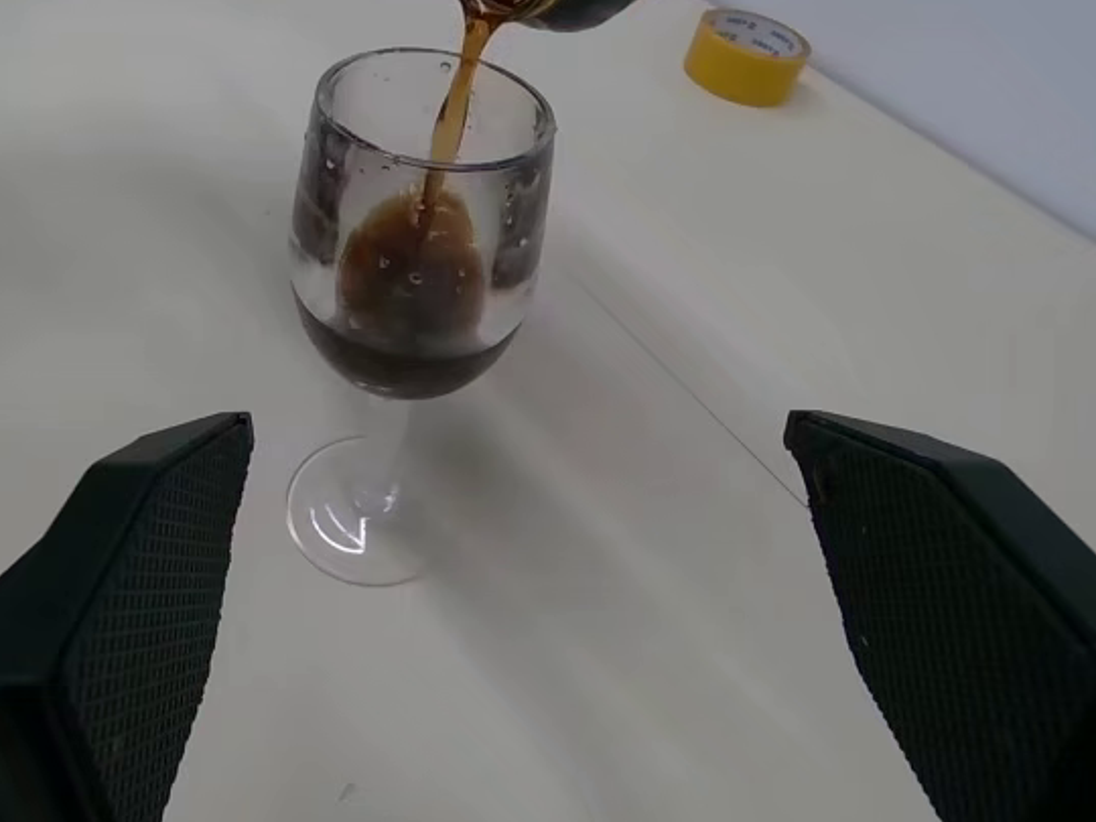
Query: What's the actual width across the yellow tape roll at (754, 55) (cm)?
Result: 8.7 cm
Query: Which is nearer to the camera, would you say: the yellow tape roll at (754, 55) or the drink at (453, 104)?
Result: The drink
